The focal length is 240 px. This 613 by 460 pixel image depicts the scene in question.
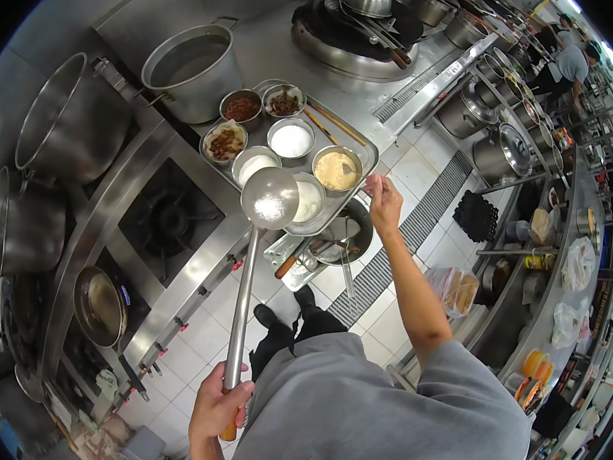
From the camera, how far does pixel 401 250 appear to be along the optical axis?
1.475 ft

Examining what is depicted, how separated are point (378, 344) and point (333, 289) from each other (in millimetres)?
490

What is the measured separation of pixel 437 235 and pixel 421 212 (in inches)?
8.01

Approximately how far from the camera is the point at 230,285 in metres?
1.34

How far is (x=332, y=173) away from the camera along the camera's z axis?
1.934 feet

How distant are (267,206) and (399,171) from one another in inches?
50.47

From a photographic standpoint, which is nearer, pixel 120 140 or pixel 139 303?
pixel 120 140

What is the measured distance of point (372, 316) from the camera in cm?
137.6

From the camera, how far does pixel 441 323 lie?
0.34 meters

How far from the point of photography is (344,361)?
0.41 meters

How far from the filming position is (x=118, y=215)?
24.25 inches

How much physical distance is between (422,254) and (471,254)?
45.8 cm

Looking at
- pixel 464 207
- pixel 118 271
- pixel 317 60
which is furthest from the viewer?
pixel 464 207

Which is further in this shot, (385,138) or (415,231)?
(415,231)

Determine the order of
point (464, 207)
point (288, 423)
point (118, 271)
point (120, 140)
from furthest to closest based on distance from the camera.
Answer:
point (464, 207), point (118, 271), point (120, 140), point (288, 423)

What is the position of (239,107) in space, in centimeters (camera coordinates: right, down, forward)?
(-19.6, -36.4, 60.7)

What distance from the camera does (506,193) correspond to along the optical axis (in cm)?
155.0

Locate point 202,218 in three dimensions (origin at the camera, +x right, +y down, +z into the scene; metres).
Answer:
(-0.301, -0.037, 0.637)

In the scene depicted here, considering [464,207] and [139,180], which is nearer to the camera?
[139,180]

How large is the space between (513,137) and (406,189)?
0.90 meters

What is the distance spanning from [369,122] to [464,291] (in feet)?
3.59

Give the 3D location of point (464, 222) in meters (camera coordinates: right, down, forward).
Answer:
(1.139, -0.076, 1.431)

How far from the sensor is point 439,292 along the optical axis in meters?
1.20
